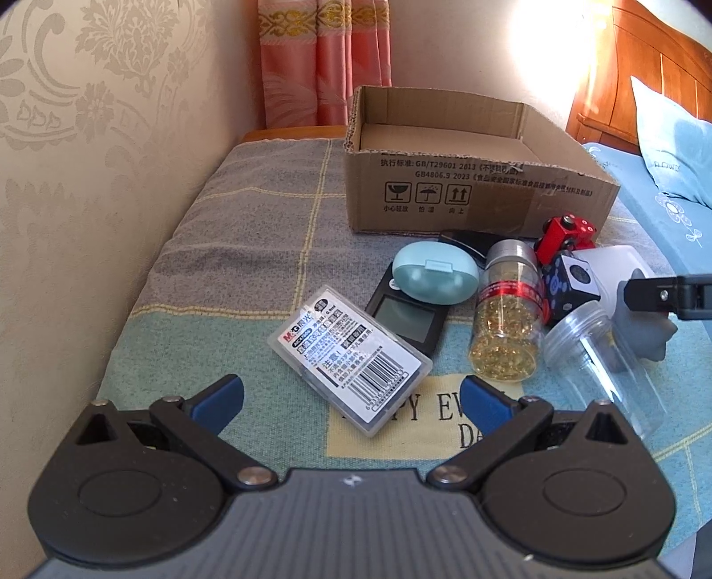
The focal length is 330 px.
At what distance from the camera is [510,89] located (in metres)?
0.900

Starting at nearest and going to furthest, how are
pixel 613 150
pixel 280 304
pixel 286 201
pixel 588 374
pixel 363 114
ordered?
1. pixel 588 374
2. pixel 280 304
3. pixel 286 201
4. pixel 363 114
5. pixel 613 150

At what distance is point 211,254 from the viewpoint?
251 mm

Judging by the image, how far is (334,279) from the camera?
0.248 metres

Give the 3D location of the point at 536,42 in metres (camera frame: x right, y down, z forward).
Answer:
(0.635, -0.877, 0.744)

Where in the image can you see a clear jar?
(601, 357)

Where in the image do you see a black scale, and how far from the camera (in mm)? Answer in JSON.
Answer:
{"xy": [408, 319], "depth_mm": 213}

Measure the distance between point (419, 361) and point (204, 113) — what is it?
1.271 ft

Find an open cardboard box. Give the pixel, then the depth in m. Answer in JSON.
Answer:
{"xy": [472, 203], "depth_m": 0.248}

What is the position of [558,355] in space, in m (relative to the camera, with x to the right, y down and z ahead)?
(0.123, 0.034, 0.169)

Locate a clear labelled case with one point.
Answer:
(350, 359)

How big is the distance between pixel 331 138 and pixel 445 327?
319 mm

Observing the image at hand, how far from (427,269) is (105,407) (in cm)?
18.7

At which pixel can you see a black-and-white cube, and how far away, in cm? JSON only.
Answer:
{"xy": [572, 286], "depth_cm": 17.3}

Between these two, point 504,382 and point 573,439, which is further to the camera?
point 504,382

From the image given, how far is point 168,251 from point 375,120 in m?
0.327

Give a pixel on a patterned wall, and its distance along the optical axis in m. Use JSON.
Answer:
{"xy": [90, 179], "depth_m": 0.179}

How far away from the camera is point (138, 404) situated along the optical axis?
0.175m

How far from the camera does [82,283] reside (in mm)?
185

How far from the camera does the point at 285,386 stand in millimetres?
191

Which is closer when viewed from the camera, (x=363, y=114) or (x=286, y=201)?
(x=286, y=201)

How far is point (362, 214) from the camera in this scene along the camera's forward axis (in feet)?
0.855

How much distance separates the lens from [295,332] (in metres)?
0.200
